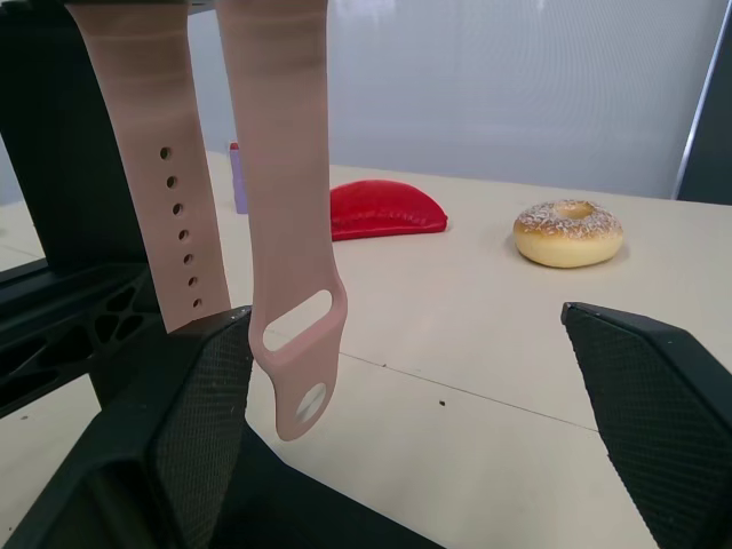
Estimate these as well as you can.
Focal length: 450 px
depth diff pixel (x=74, y=256) - pixel (x=700, y=472) - 0.053 meters
pixel (x=531, y=228) camera depth - 0.361 meters
camera-nearest of pixel (x=28, y=468) and pixel (x=479, y=365) - pixel (x=28, y=468)
larger camera distance pixel (x=172, y=44) or pixel (x=426, y=511) - pixel (x=426, y=511)
true distance pixel (x=74, y=256) to pixel (x=172, y=44) - 0.062 meters
